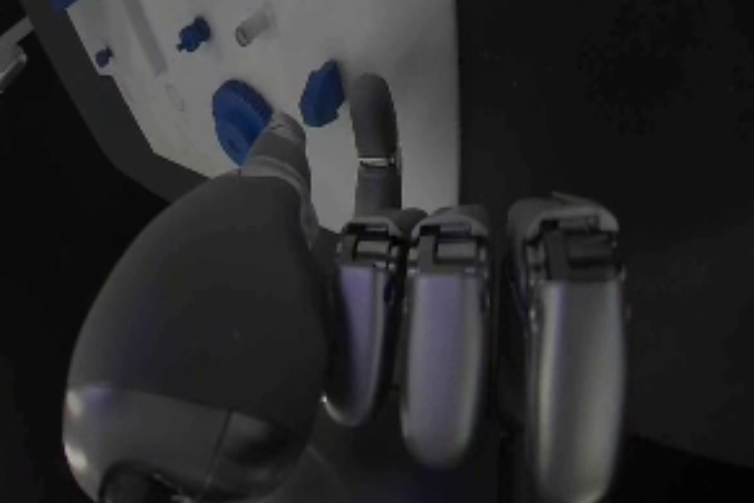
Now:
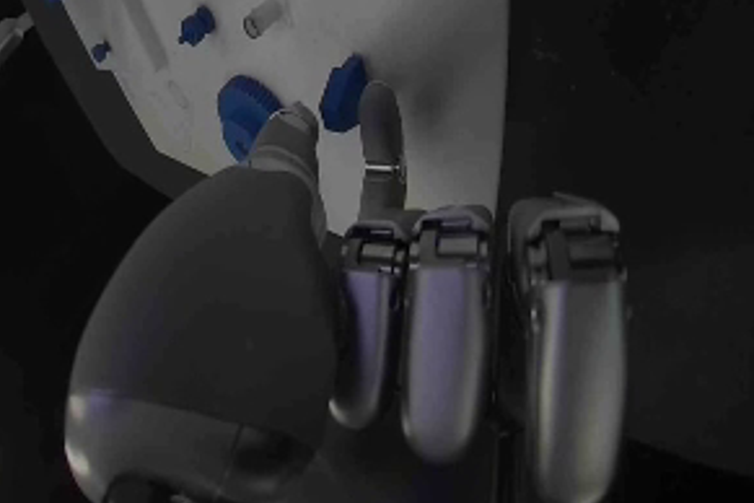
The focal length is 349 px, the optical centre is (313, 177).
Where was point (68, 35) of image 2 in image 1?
[71, 42]
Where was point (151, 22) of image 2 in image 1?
[152, 30]
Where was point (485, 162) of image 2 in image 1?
[446, 152]
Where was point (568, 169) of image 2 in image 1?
[520, 157]
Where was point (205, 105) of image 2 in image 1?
[201, 106]
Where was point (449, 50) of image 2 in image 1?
[409, 55]
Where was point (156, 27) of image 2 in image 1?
[157, 35]
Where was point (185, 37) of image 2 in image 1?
[183, 45]
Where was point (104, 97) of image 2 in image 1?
[104, 103]
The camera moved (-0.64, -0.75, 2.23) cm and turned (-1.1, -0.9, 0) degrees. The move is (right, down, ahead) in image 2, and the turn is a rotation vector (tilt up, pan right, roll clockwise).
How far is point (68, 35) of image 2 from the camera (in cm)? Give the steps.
In image 1: (71, 42)
Lens distortion: too large to triangulate
Estimated depth ≈ 40.6 cm
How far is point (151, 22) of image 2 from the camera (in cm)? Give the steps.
In image 1: (152, 30)
Lens distortion: too large to triangulate
Estimated depth ≈ 22.9 cm
